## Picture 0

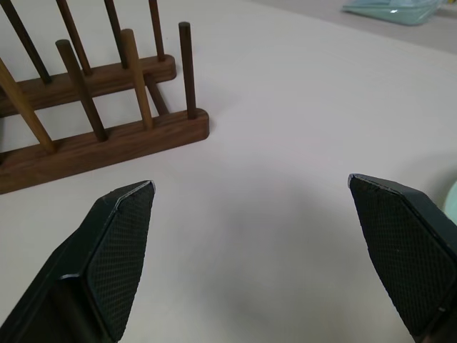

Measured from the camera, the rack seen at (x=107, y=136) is 22.4 cm away.
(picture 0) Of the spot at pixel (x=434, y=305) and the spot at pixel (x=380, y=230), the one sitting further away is the spot at pixel (x=380, y=230).
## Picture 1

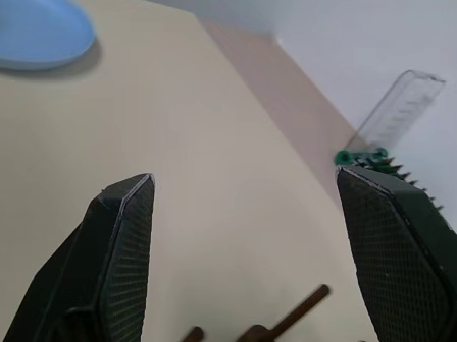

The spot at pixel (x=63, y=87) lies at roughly 42.7 cm from the camera.
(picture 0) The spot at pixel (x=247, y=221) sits 19.0 cm from the camera.
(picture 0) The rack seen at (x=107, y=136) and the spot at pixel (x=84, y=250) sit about 18.1 cm from each other.
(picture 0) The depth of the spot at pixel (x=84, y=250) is 6.1 cm.
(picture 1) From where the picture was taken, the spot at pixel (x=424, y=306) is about 6.6 cm away.
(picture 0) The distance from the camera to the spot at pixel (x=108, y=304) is 6.5 cm.
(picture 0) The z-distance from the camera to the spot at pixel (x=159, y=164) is 23.2 cm.
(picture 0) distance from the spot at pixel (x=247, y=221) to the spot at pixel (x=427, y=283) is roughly 13.0 cm
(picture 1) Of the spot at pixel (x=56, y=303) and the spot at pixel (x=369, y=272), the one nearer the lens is the spot at pixel (x=56, y=303).
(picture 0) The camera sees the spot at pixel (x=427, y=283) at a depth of 6.4 cm.
